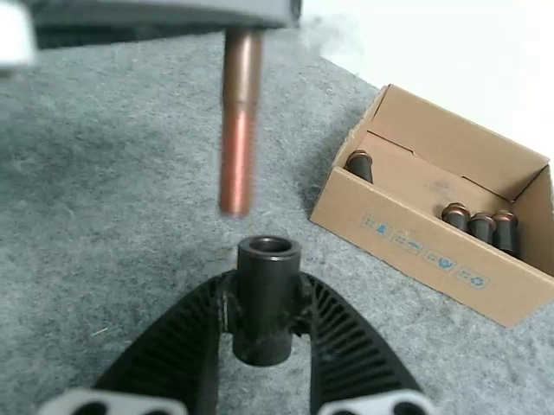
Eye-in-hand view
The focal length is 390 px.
Prompt: Estimate the distance between the camera and the dark sleeve at pixel 267,290.
Response: About 0.107 m.

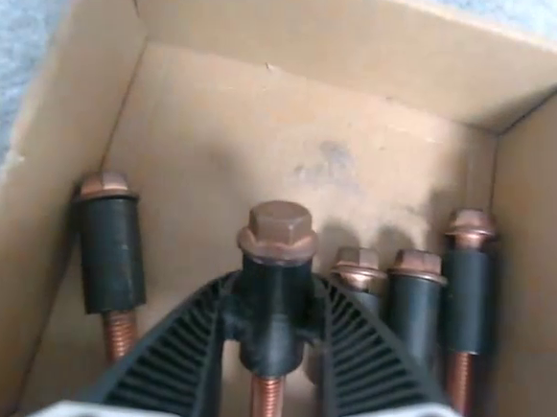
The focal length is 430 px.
Prompt: Estimate the distance between the camera and the cardboard box at pixel 363,39.
Response: About 0.145 m.

